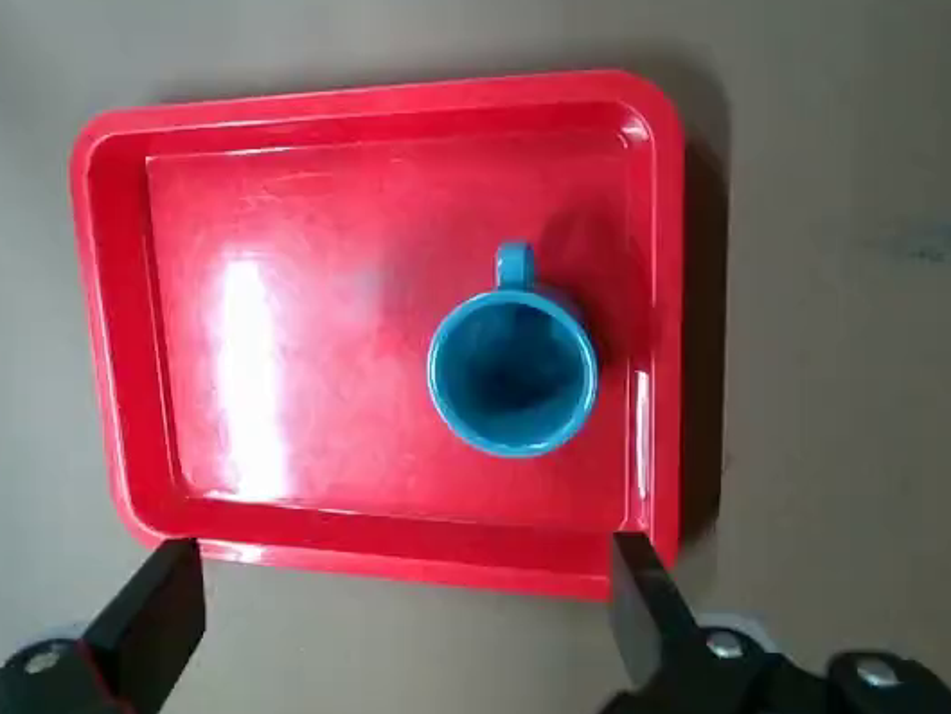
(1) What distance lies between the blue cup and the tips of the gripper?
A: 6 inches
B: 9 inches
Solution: B
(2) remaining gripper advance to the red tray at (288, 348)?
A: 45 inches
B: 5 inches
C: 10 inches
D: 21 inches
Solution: C
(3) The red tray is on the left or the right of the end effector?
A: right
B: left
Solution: B
